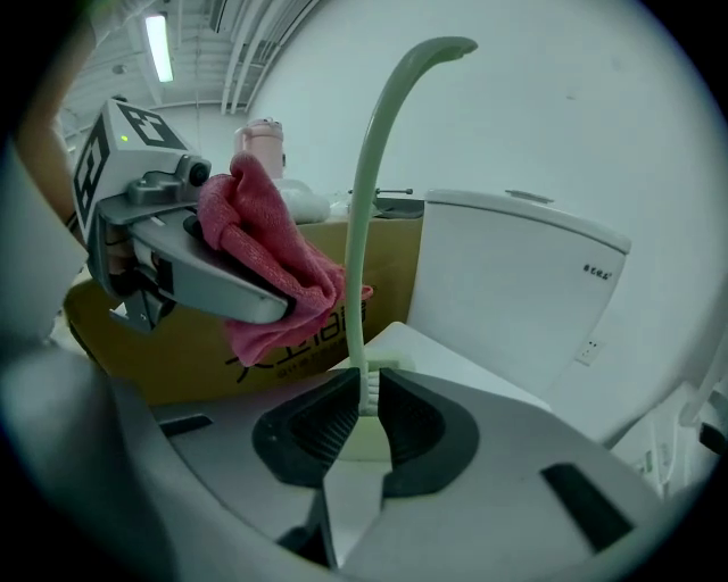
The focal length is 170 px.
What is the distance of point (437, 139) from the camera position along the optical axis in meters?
0.423

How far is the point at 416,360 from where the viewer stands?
0.301 meters

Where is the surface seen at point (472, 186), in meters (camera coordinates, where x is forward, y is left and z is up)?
(0.409, -0.307, 0.290)

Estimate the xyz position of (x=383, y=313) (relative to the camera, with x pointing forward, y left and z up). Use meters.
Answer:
(0.542, -0.056, -0.084)

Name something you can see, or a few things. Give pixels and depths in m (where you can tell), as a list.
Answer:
- cloth (267, 256): 0.083 m
- toilet brush (360, 205)

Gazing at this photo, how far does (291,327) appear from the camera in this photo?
10.6 cm

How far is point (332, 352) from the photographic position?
16.83 inches

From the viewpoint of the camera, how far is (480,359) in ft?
0.974

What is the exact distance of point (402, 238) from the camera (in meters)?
0.479

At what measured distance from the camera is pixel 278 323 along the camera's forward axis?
4.00 inches

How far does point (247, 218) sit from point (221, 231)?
15 mm

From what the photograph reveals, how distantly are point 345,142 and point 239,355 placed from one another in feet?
3.172

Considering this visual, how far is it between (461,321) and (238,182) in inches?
15.00

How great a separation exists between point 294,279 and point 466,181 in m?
0.558

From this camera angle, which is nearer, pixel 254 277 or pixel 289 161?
pixel 254 277

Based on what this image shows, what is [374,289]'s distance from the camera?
0.477m

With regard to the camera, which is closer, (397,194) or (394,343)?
(394,343)

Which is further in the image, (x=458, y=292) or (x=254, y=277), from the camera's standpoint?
(x=458, y=292)
